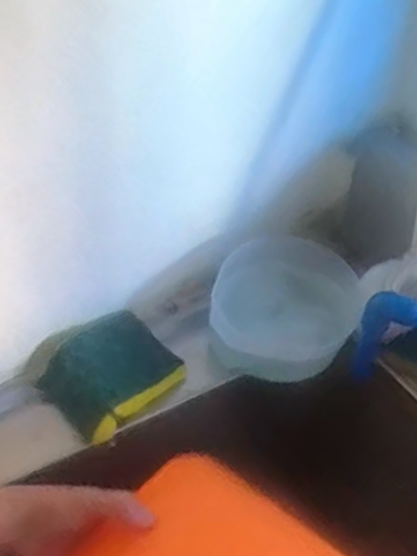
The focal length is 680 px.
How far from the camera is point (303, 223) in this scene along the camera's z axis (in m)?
0.795

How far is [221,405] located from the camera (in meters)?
0.687

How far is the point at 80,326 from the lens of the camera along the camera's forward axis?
0.658m

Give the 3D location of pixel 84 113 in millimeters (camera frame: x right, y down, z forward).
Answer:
(-98, -129, 534)

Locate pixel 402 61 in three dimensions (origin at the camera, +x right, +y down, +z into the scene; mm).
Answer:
(194, -218, 718)

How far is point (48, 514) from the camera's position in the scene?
1.701 ft

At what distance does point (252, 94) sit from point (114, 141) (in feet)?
0.497

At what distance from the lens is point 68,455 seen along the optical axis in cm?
61.7

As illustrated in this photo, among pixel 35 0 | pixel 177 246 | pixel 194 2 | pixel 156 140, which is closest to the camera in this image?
pixel 35 0

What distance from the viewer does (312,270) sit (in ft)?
2.376

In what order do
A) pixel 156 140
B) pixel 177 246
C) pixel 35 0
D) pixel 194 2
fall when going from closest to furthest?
pixel 35 0 < pixel 194 2 < pixel 156 140 < pixel 177 246

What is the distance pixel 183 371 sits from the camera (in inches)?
26.30

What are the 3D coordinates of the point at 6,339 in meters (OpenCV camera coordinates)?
(-0.190, 0.058, 0.625)

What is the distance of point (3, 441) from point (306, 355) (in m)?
0.302

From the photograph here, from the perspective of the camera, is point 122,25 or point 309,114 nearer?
point 122,25

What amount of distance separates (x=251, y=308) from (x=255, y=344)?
40mm

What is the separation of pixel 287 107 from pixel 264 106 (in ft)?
0.090

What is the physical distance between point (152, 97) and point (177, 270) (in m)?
0.191

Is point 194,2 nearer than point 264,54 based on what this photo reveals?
Yes

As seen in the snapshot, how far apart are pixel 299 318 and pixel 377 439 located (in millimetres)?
149

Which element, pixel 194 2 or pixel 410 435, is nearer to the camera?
pixel 194 2

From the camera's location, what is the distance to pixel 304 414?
2.304 feet

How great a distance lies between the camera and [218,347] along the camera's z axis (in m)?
0.717
